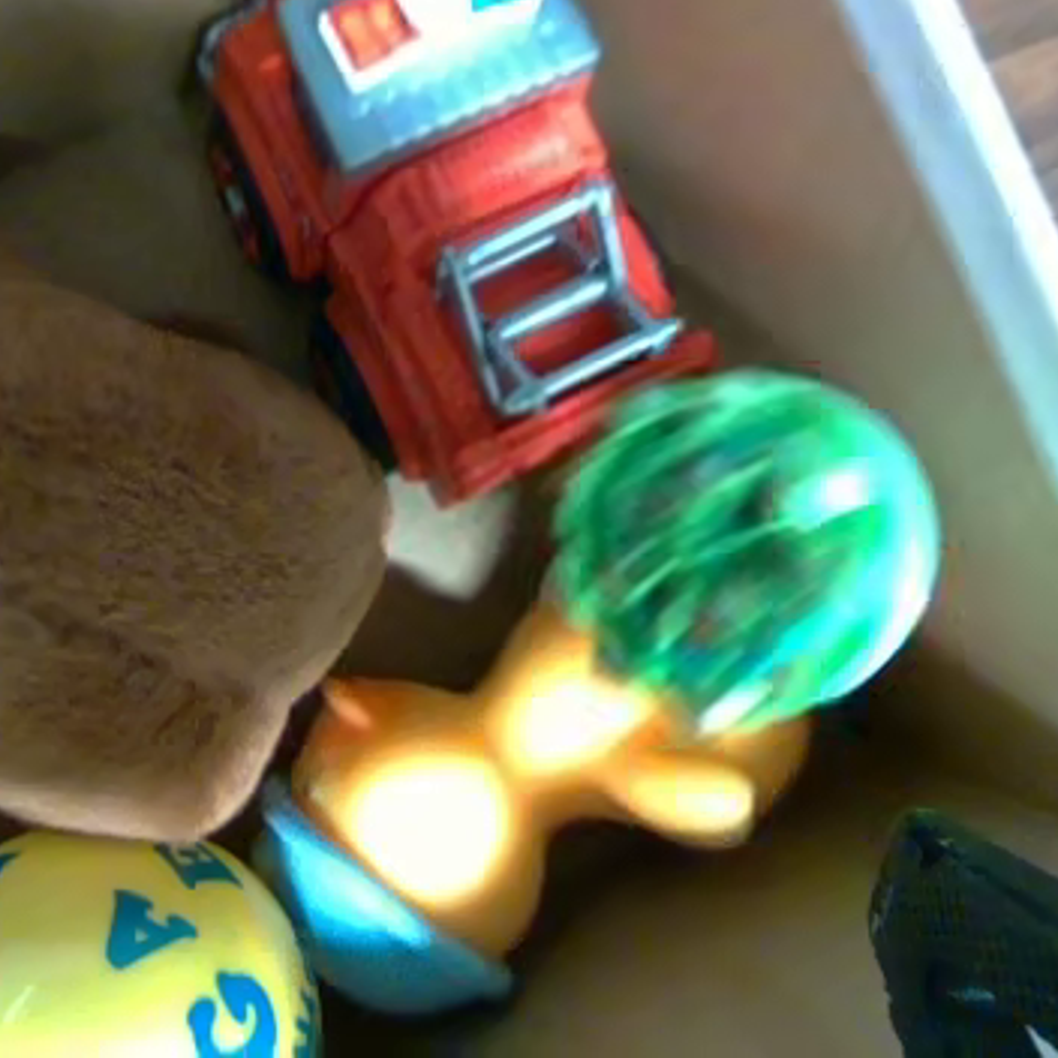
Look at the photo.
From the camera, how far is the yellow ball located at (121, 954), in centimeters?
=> 12.4 centimeters
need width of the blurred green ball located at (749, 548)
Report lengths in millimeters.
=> 48 millimeters
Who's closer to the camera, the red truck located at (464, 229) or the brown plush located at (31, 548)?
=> The brown plush
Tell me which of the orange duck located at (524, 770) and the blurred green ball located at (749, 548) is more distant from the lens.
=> The orange duck
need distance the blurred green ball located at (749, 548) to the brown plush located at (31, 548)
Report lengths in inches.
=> 3.6 inches
